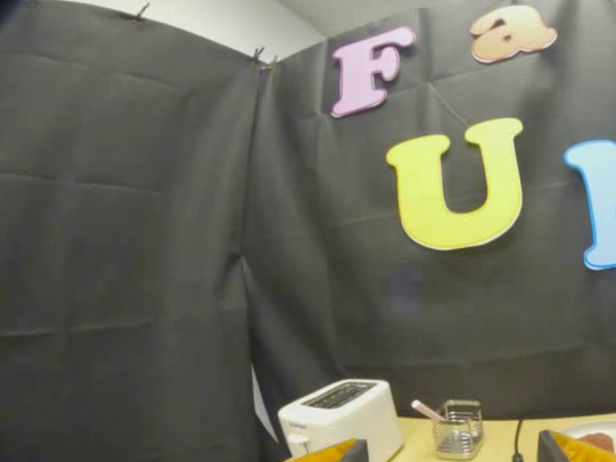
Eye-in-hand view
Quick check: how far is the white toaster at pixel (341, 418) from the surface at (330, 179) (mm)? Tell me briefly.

Best guess: 753 mm.

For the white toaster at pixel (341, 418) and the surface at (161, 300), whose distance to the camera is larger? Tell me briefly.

The surface at (161, 300) is the farther one.

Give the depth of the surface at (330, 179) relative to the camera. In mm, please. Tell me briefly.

It's about 1075 mm away.

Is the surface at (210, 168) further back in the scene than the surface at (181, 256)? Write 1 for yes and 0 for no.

1

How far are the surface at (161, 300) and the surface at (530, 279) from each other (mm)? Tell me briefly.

About 967 mm apart.

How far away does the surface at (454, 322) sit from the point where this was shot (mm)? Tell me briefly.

777 mm or so.

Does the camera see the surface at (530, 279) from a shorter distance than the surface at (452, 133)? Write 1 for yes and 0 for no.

1

